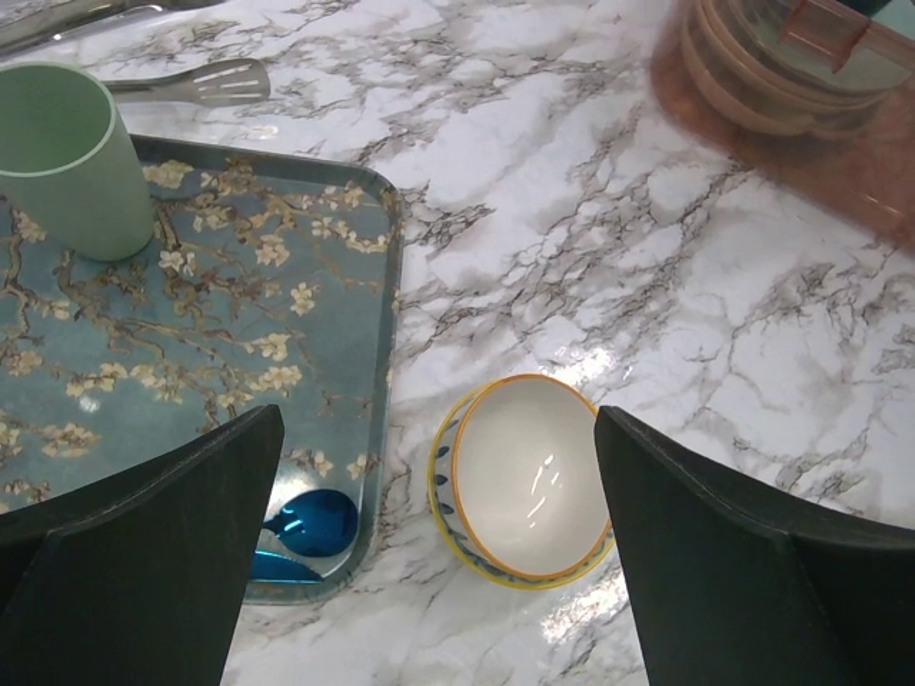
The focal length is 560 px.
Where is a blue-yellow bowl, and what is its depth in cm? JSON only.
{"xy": [528, 479], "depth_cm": 37.5}
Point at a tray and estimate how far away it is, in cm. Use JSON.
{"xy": [216, 329], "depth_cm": 37.7}
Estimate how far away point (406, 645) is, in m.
0.335
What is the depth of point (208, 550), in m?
0.107
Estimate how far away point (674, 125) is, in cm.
51.9
